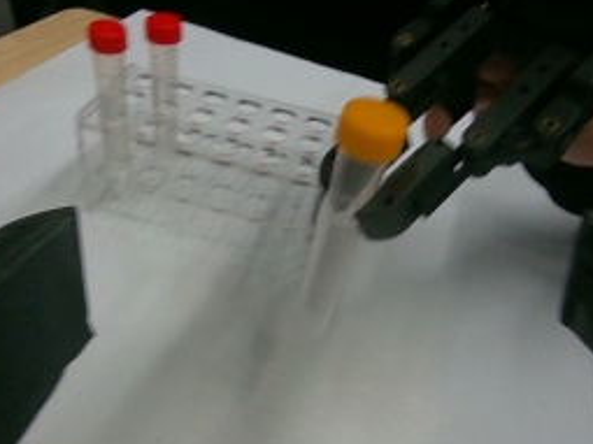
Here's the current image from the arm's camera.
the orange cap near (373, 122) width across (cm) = 2.0
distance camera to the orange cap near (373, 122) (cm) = 15.3
